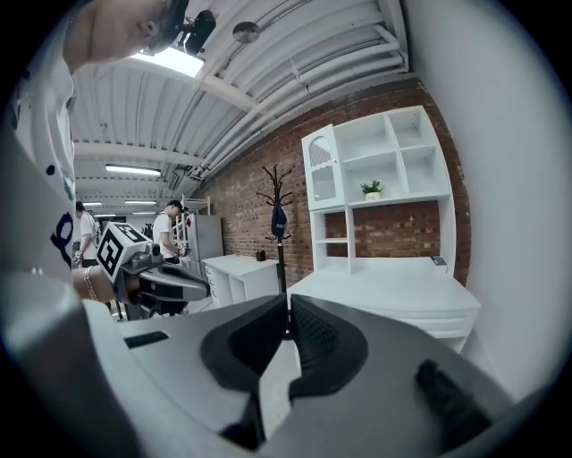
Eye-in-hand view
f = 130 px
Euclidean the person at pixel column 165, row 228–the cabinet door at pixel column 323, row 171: 181.1 centimeters
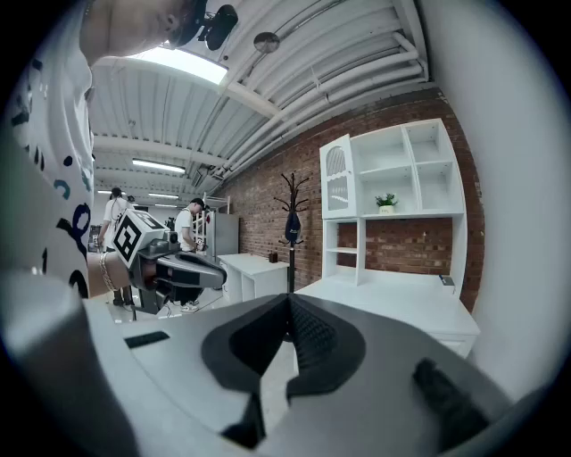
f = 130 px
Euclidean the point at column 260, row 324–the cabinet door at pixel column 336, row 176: 113.6 centimeters
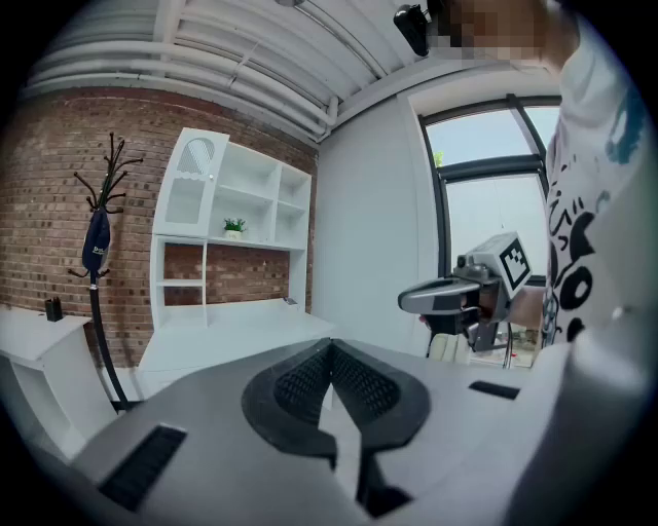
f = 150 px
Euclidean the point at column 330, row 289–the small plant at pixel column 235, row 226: 97.5 centimeters
